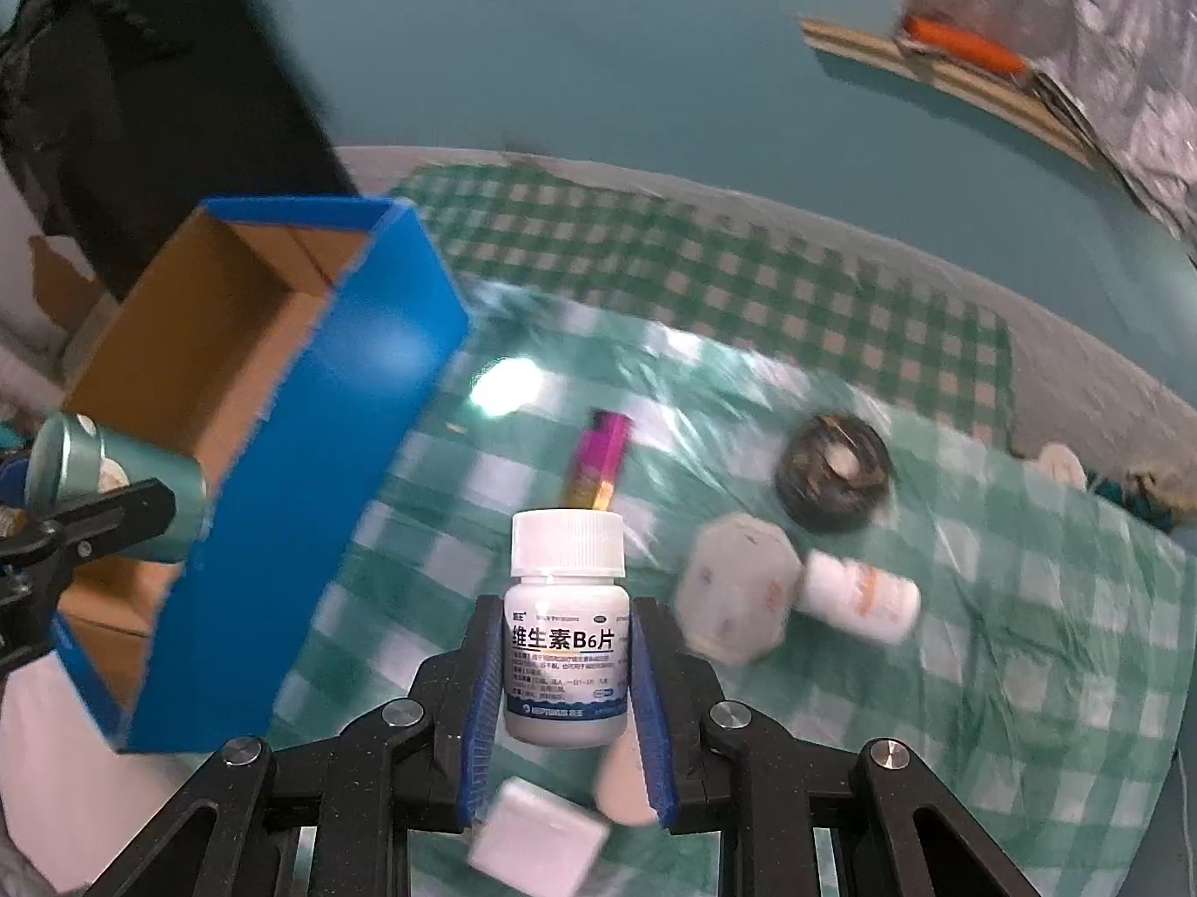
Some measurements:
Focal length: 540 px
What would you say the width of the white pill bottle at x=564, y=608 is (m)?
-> 0.025 meters.
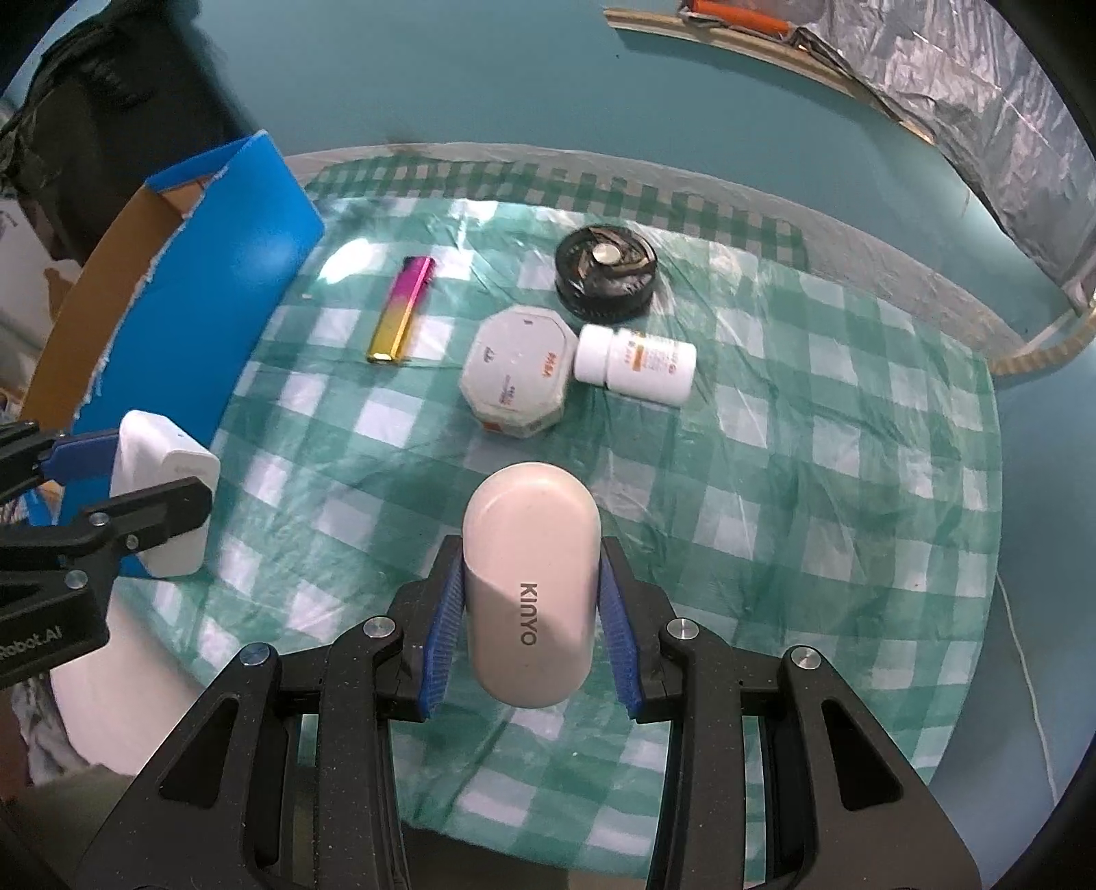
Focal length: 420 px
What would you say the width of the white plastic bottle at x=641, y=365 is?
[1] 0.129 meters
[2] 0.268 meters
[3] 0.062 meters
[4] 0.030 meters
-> [4] 0.030 meters
